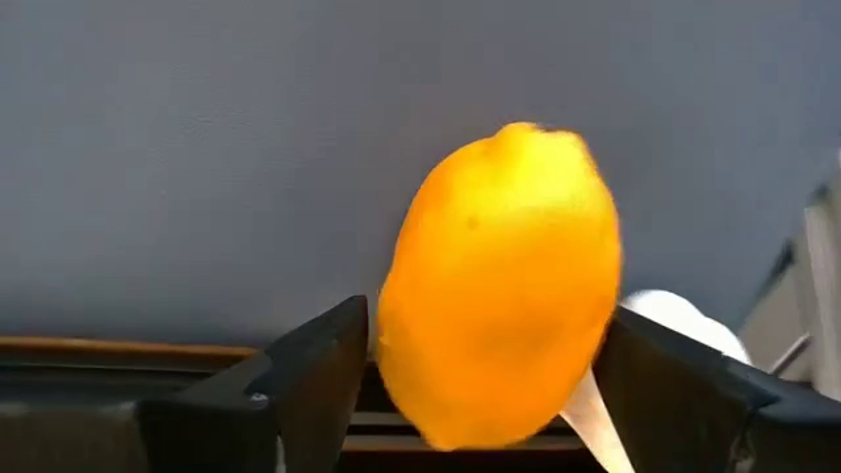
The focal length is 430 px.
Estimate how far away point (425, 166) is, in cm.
11.3
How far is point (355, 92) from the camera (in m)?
0.101
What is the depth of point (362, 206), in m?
0.118
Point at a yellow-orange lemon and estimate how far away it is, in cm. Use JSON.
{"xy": [500, 275], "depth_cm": 7.8}
